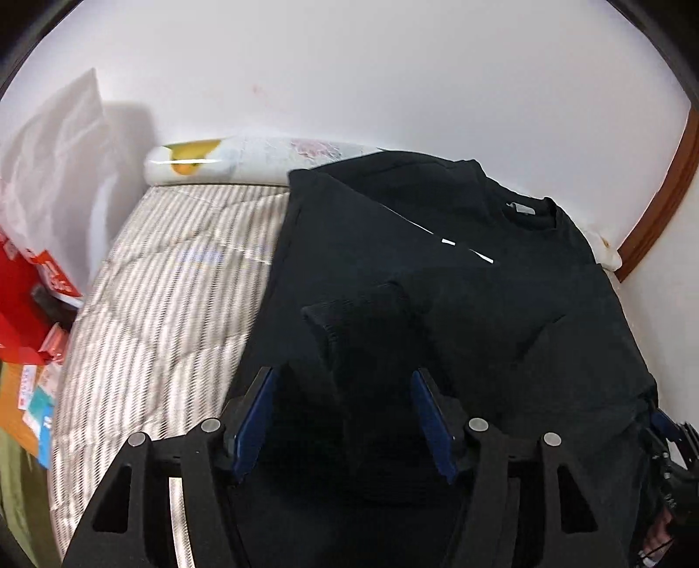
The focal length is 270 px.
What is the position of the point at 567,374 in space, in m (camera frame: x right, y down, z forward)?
(0.186, 0.061, 0.163)

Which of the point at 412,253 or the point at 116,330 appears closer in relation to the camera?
the point at 116,330

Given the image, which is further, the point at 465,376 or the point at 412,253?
the point at 412,253

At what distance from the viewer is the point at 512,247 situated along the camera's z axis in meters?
0.253

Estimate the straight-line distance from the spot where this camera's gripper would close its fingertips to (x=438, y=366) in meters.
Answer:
0.056

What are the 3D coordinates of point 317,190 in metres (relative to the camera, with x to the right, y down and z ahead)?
(-0.025, -0.095, 0.215)

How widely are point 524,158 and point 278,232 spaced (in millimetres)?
337

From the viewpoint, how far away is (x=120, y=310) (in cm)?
13.9

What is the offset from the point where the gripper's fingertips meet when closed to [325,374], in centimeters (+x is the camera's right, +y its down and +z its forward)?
(-1.0, 0.2, 0.3)

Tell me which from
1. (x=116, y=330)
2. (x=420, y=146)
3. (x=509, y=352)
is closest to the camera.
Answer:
(x=116, y=330)

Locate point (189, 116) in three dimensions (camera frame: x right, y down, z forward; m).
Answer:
(-0.176, -0.209, 0.210)

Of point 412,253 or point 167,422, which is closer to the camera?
point 167,422

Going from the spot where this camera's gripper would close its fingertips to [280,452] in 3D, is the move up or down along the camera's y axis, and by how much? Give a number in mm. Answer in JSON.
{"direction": "down", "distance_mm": 39}

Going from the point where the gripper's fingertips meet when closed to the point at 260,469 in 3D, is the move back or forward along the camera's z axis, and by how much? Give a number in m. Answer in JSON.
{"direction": "back", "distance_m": 0.024}

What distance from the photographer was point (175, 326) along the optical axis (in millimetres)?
145

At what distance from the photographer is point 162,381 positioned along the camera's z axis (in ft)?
0.405

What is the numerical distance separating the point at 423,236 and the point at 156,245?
22.8cm

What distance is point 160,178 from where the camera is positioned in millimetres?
210

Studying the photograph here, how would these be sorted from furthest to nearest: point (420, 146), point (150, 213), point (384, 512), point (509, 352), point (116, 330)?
point (420, 146) > point (150, 213) > point (509, 352) > point (116, 330) > point (384, 512)

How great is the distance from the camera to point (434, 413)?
0.087 m

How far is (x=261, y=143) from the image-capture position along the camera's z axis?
0.749ft

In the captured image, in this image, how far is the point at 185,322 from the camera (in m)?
0.148

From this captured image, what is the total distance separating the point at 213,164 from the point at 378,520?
309 millimetres

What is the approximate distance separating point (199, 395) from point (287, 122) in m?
0.271

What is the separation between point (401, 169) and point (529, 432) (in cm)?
25.4

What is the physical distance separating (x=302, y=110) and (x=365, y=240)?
0.172 metres

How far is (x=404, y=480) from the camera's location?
113 millimetres
